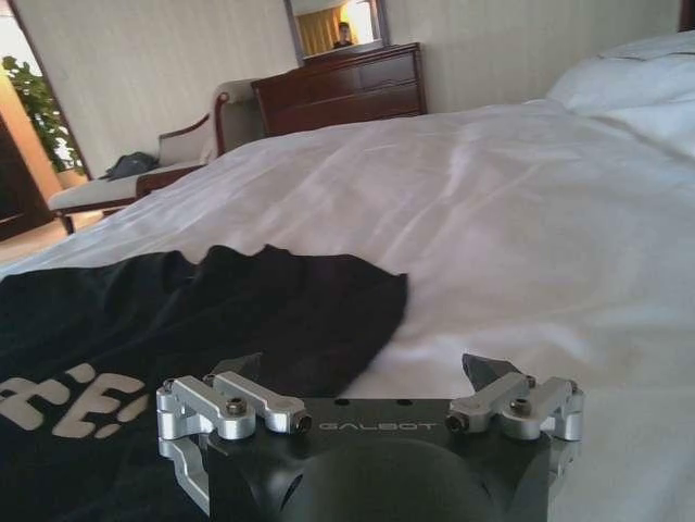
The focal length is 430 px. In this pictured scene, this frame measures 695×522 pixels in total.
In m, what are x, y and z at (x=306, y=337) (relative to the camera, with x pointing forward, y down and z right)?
(0.324, 0.055, -0.027)

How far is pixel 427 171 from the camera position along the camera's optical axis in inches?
25.59

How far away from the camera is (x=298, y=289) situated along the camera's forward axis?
397 mm

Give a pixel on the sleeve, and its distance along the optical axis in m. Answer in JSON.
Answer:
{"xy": [326, 299], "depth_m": 0.370}

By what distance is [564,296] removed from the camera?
11.76 inches

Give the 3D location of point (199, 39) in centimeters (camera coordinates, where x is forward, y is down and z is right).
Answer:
(329.8, -175.9, -111.6)

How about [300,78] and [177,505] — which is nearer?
[177,505]

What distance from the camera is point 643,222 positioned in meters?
0.361

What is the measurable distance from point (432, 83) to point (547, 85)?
2.542 ft

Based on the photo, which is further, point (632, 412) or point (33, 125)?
point (33, 125)

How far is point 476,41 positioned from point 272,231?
2.935 m

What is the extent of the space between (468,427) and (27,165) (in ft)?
17.722

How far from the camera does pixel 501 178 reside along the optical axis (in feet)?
1.699

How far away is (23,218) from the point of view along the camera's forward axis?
4.226 metres

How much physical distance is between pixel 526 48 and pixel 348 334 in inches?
125.04

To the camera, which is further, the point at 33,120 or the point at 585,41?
the point at 33,120

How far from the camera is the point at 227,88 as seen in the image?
106.96 inches

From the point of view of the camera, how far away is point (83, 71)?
3635 mm
